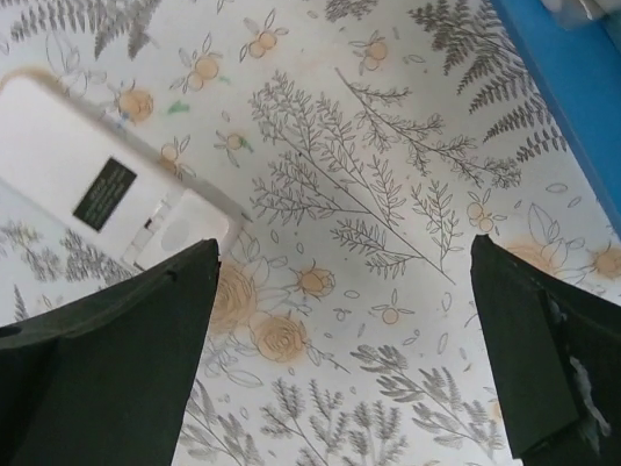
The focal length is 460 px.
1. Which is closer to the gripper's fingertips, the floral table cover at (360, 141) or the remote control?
The floral table cover.
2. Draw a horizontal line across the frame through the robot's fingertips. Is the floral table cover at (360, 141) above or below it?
Above.
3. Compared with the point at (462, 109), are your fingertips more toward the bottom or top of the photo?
Bottom.
